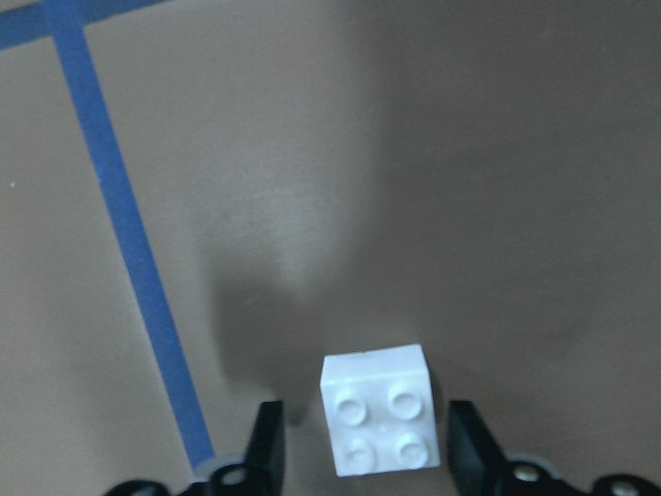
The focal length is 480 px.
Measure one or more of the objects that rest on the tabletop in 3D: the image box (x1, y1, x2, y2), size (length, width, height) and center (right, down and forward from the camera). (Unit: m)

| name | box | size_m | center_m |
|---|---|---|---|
| white toy brick | [320, 344, 440, 476] | [0.033, 0.032, 0.022] | [0.016, 0.051, 0.153] |

